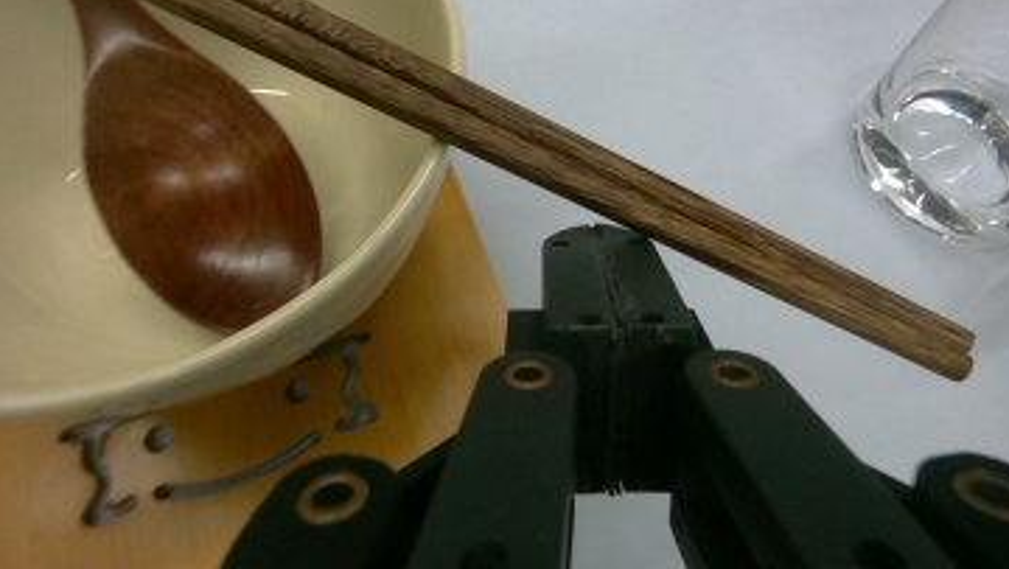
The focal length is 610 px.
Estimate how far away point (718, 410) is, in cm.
6.5
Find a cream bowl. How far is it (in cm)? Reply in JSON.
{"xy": [9, 175], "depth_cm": 13.8}
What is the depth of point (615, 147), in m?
0.190
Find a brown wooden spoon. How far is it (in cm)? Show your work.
Pixel: (197, 192)
Opposite edges: (89, 187), (241, 86)
Size in pixels = √((241 - 89)² + (187 - 86)²) = 182 px
True size ≈ 3.8 cm
Depth = focal length · true size / size in pixels = 610 · 3.8 / 182 = 12.7 cm
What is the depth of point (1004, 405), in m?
0.168
